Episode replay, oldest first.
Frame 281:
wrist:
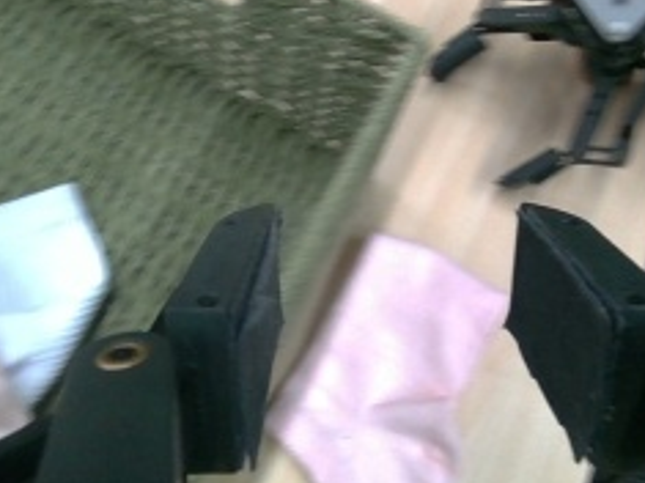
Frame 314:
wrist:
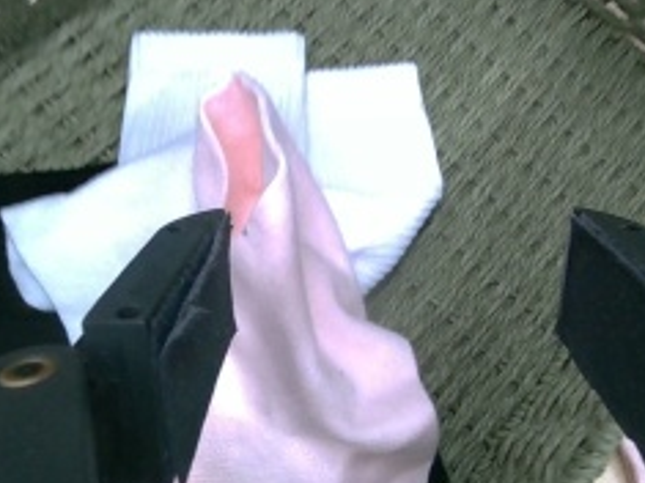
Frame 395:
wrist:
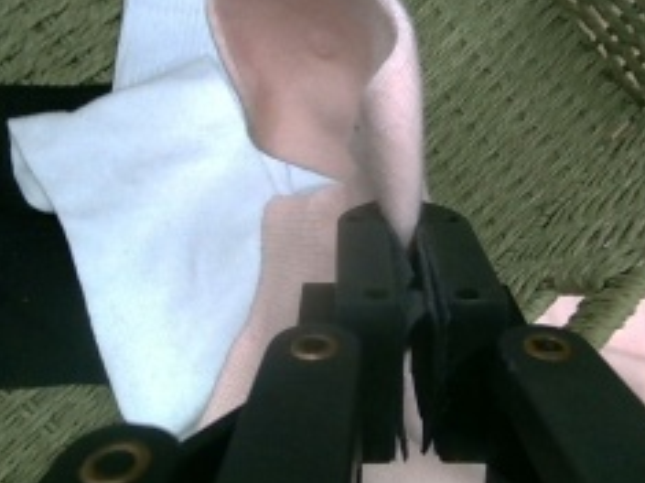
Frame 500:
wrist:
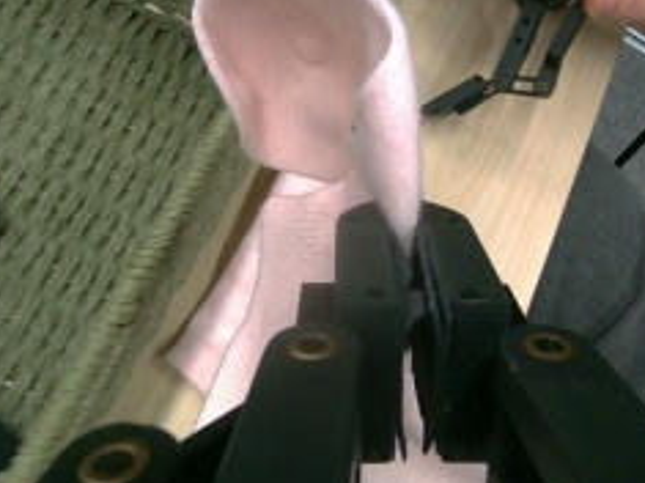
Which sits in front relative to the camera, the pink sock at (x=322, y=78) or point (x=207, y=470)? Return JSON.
{"result": "point (x=207, y=470)"}
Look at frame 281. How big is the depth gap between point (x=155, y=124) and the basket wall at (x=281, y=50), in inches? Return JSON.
{"result_in": 1.7}
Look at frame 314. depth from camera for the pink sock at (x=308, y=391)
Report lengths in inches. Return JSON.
{"result_in": 6.3}
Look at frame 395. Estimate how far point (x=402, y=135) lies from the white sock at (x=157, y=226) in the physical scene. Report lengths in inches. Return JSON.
{"result_in": 6.0}
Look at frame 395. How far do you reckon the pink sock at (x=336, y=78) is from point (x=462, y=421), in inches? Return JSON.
{"result_in": 3.4}
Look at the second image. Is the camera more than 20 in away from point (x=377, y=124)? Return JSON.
{"result": false}
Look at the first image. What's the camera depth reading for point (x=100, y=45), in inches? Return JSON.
{"result_in": 13.3}
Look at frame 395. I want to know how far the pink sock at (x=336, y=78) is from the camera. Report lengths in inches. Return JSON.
{"result_in": 5.5}
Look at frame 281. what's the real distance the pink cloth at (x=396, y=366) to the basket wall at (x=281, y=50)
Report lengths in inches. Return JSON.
{"result_in": 6.7}
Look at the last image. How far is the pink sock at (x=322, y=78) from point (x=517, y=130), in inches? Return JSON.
{"result_in": 10.0}
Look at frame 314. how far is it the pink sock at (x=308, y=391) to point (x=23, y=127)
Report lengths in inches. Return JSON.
{"result_in": 6.2}
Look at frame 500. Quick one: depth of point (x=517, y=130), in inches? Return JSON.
{"result_in": 14.2}
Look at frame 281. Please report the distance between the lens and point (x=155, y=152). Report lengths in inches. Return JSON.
{"result_in": 12.7}
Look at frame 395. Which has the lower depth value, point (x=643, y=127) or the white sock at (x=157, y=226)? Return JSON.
{"result": "white sock at (x=157, y=226)"}
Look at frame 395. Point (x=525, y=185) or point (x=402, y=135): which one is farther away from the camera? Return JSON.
{"result": "point (x=525, y=185)"}
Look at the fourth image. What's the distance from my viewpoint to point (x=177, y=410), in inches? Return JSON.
{"result_in": 11.0}
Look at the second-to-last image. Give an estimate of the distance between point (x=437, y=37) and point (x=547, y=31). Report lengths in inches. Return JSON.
{"result_in": 2.6}
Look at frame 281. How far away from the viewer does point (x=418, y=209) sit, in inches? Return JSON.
{"result_in": 13.6}
